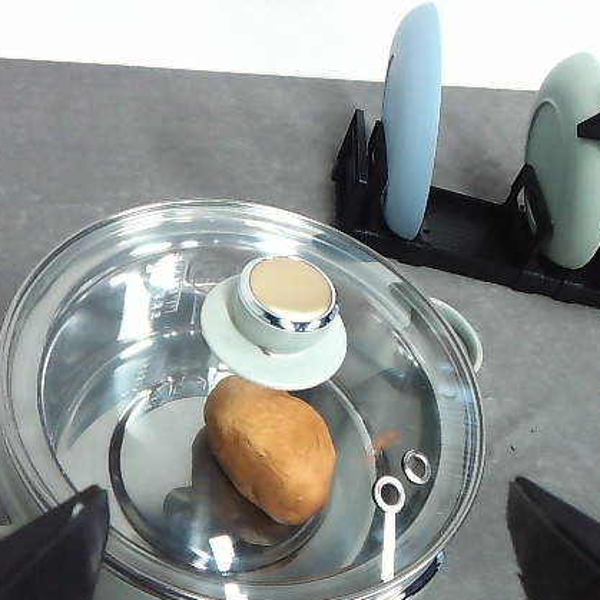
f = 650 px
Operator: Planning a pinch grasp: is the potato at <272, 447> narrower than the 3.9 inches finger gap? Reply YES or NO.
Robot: YES
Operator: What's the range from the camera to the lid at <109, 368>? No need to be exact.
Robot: about 15 inches
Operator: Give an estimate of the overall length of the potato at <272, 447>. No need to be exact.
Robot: about 3 inches
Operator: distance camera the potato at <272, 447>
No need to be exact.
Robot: about 14 inches
